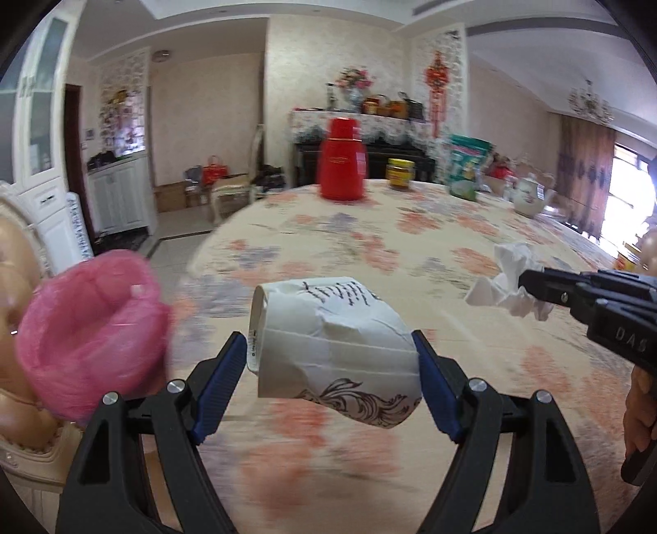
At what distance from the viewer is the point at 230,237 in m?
0.449

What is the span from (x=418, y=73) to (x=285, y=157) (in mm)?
1966

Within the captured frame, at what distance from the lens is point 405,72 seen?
7.610 ft

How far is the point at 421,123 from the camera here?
2390 mm

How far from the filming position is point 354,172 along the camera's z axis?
65.3 cm

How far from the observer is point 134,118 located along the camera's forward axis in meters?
1.982

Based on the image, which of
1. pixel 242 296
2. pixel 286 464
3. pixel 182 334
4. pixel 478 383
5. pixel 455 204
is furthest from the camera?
pixel 455 204

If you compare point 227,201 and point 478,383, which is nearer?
point 478,383

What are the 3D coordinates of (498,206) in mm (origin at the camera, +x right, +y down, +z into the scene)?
(674, -253, 811)

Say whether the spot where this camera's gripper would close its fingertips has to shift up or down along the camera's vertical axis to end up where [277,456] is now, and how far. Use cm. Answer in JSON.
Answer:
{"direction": "down", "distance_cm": 8.9}

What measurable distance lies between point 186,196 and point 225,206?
0.975m

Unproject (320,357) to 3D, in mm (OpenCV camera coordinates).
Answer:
(-2, 29, 80)

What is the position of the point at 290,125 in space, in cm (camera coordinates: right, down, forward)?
(-37.2, -144.8, 222.7)

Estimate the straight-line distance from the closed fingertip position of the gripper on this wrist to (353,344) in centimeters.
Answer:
4.7

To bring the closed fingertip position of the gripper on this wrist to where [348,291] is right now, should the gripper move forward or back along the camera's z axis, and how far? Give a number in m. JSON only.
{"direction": "back", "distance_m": 0.025}

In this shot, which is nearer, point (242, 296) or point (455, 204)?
point (242, 296)

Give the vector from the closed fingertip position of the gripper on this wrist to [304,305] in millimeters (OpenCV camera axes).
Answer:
(-8, -22, -42)

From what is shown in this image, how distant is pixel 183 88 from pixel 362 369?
4372 millimetres

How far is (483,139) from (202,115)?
14.319 ft

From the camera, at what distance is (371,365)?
85 millimetres

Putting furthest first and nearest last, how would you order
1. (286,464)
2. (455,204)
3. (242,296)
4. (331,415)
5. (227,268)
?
(455,204) > (227,268) > (242,296) > (331,415) > (286,464)

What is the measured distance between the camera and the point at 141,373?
0.190m

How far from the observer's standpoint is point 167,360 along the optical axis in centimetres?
19.8

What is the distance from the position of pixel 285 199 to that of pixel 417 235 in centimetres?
37.9

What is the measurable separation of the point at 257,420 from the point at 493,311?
0.291m

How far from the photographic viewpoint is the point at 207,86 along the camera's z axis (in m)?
2.750

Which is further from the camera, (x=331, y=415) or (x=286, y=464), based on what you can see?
(x=331, y=415)
